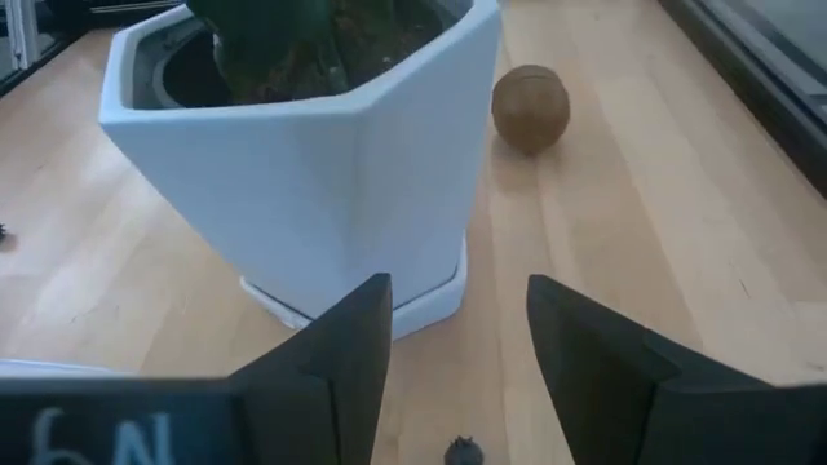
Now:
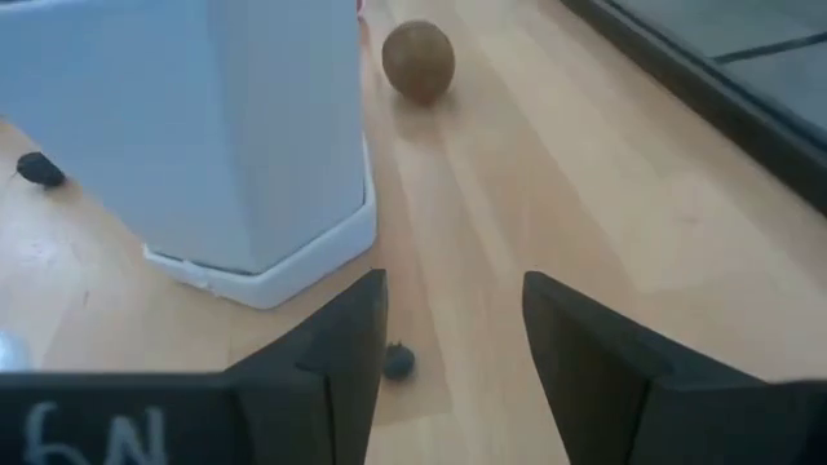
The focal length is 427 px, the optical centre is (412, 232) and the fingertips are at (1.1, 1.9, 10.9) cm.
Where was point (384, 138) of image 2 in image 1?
[482, 191]
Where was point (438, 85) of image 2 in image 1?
[548, 138]
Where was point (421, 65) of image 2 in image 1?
[534, 117]
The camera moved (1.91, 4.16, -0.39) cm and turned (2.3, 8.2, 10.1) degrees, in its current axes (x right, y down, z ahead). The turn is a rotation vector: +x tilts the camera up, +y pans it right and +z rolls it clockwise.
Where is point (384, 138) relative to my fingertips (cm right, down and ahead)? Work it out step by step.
In image 1: (482, 191)
Lens distortion: small
Corrected for the turn = (482, 191) rotated by (-2.3, -8.2, -10.1) degrees = (414, 202)
Disparity in y = 202 - 138 = 64 px
Pixels from centre = 202 - 232 = -30 px
Depth = (focal length × move down - pixels from centre × move ahead) / disparity = (427 × 4.16 - (-30) × (-0.39)) / 64 = (1776.32 - 11.7) / 64 = 1764.62 / 64 = 27.6 cm
Right of the camera = (x - centre x) × depth / focal length = (384 - 412) × 27.6 / 427 = -1.8 cm
Down from the camera = (y - centre y) × depth / focal length = (138 - 232) × 27.6 / 427 = -6.1 cm
Offset = (right, down, depth) - fingertips = (-1.8, -6.1, 27.6) - (1.1, 1.9, 10.9) = (-2.9, -8.0, 16.7) cm
Between the fingers? no
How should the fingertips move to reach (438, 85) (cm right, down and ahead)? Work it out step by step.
In image 1: (548, 138)
Lens distortion: small
Corrected for the turn = (548, 138) rotated by (-2.3, -8.2, -10.1) degrees = (466, 142)
Disparity in y = 142 - 85 = 57 px
Pixels from centre = 142 - 232 = -90 px
Depth = (focal length × move down - pixels from centre × move ahead) / disparity = (427 × 4.16 - (-90) × (-0.39)) / 57 = (1776.32 - 35.1) / 57 = 1741.22 / 57 = 30.5 cm
Right of the camera = (x - centre x) × depth / focal length = (438 - 412) × 30.5 / 427 = 1.9 cm
Down from the camera = (y - centre y) × depth / focal length = (85 - 232) × 30.5 / 427 = -10.5 cm
Offset = (right, down, depth) - fingertips = (1.9, -10.5, 30.5) - (1.1, 1.9, 10.9) = (0.8, -12.4, 19.6) cm
Between the fingers? no
